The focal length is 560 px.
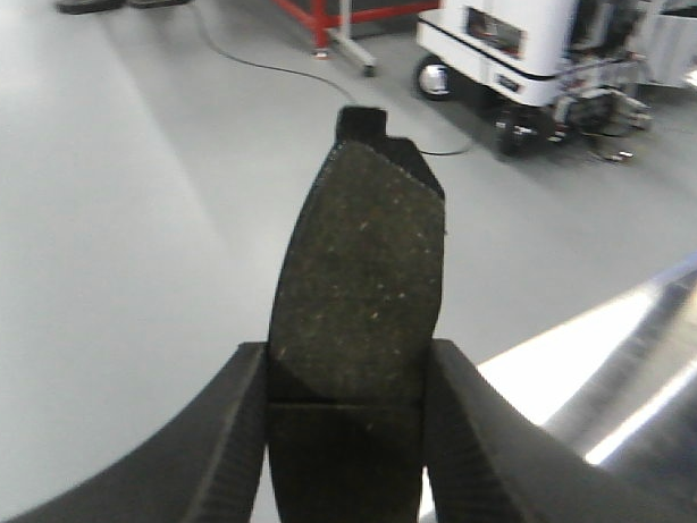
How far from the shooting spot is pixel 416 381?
12.0 cm

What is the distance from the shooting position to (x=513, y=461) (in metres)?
0.077

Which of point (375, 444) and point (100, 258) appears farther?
point (100, 258)

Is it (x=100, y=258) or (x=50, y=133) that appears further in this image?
(x=50, y=133)

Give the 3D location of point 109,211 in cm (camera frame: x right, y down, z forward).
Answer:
(-76.2, -16.0, 179.1)

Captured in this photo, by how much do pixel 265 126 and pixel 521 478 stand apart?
226.7 centimetres

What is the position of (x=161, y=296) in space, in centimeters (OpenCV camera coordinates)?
(-50.3, 9.5, 151.7)

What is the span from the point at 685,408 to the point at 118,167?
195.2cm

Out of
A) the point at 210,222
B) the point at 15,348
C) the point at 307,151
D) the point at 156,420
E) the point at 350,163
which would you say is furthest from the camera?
the point at 307,151

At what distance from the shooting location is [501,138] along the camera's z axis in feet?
6.821

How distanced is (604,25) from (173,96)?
170.9 centimetres

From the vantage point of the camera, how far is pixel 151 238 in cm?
169.8

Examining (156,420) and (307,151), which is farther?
(307,151)

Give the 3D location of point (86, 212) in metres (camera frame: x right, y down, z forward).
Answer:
(-0.829, -0.155, 1.782)

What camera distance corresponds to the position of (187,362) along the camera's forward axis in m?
1.356

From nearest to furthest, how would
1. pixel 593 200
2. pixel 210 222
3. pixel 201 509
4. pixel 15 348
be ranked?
pixel 201 509 → pixel 15 348 → pixel 210 222 → pixel 593 200

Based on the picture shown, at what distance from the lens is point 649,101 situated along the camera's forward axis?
2.455m

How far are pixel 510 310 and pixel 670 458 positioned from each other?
117.6 cm

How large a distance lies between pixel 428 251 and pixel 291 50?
2.926 metres

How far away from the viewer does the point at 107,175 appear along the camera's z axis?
194.4cm

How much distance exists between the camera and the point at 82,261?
1.610m

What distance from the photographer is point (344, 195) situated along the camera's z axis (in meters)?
0.115

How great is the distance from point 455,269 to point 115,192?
1.144 m
